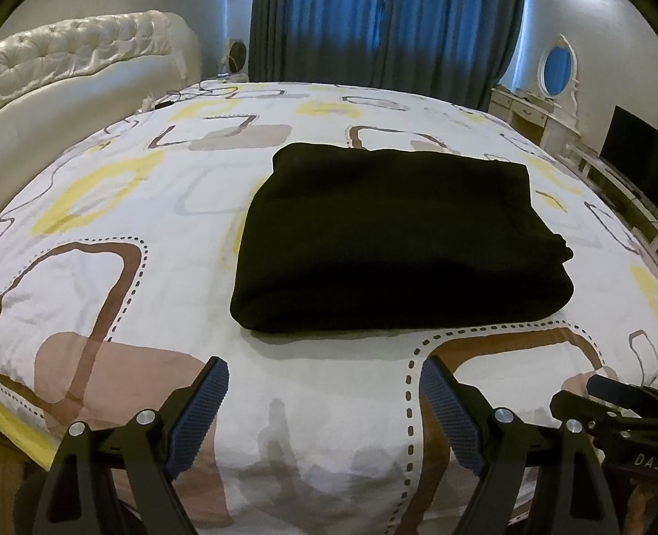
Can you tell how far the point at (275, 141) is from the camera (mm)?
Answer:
Roughly 507 mm from the viewpoint.
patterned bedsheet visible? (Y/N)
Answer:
Y
